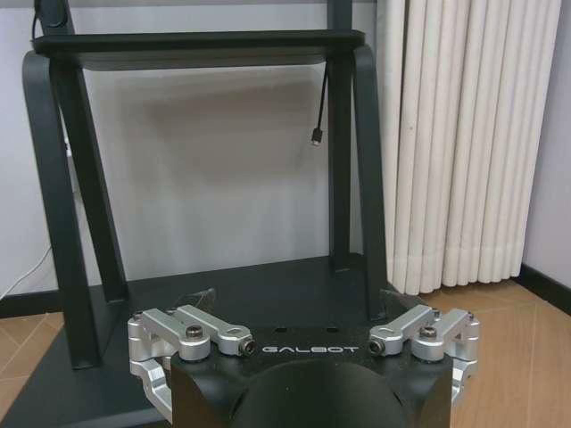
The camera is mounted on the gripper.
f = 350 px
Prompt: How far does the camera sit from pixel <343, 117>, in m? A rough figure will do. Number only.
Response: 0.74

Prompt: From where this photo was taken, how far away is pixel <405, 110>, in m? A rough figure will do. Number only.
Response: 0.73

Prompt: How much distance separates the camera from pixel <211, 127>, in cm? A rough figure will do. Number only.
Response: 81

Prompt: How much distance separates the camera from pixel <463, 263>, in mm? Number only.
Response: 850

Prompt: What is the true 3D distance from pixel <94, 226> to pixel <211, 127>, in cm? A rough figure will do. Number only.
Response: 33

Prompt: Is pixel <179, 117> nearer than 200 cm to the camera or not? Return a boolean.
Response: True

